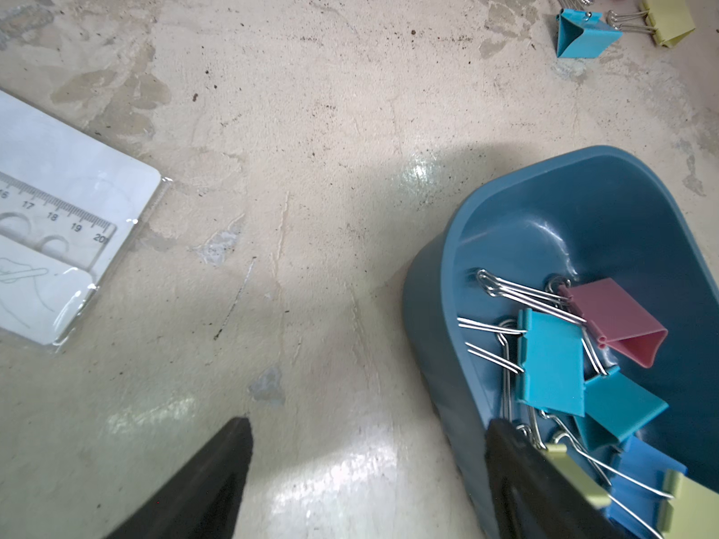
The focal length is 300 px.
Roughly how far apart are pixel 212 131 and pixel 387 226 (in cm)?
10.4

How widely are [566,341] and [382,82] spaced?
0.191m

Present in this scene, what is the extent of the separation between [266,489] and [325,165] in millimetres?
153

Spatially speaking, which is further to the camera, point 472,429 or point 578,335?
point 578,335

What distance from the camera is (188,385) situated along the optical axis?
0.457 feet

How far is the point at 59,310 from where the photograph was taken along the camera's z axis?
5.02 inches

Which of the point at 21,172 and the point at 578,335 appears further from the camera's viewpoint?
the point at 578,335

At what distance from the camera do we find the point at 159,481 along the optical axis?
0.131 metres

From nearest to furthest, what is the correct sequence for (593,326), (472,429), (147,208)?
1. (472,429)
2. (147,208)
3. (593,326)

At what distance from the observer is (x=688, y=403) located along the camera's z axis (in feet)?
0.532

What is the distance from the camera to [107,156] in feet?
0.466

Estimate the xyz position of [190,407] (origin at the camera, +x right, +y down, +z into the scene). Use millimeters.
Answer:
(-73, 56, 138)

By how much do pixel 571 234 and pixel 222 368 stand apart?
8.88 inches

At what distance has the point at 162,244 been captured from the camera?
0.481 feet

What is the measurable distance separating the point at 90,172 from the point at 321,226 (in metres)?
0.102

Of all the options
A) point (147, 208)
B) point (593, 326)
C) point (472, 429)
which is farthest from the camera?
point (593, 326)

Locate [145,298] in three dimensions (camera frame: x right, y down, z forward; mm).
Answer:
(-95, 12, 141)

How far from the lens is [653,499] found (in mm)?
154

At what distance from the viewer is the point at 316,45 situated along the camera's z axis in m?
0.186

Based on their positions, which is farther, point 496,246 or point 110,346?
point 496,246

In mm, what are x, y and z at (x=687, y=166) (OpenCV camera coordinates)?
(317, -93, 271)

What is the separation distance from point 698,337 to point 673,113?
0.252 m

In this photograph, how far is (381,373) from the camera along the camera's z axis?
0.529 feet
